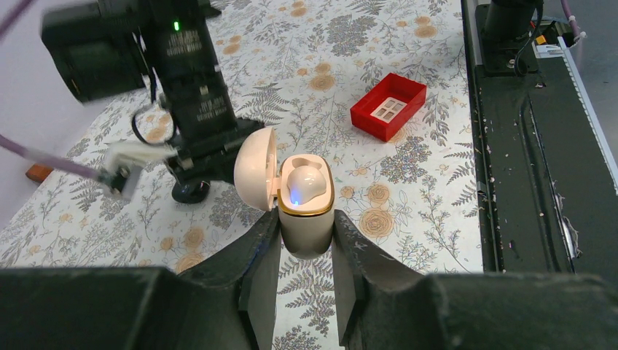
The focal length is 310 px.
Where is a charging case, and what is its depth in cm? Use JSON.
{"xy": [260, 182], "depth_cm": 11.6}
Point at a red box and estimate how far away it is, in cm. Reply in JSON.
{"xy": [380, 122], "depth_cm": 42.5}
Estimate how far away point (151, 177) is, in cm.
50.1
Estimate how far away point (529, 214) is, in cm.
34.1
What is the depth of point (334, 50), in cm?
60.4
